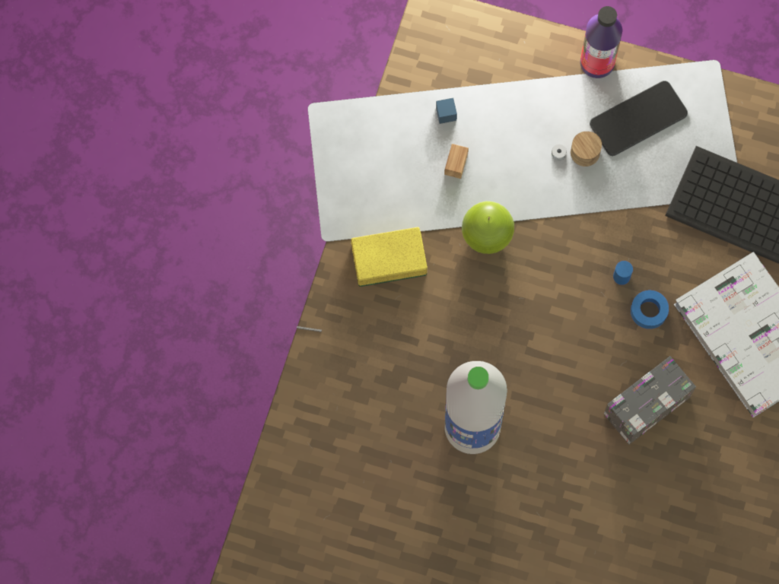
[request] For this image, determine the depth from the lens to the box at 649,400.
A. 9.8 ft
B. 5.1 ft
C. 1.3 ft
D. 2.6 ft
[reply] A.
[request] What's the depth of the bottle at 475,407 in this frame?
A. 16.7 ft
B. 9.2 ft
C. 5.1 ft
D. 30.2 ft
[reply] B.
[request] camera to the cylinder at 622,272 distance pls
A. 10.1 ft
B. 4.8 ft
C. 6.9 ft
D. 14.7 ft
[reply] A.
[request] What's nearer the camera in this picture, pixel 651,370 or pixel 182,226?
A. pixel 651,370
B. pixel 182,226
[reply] A.
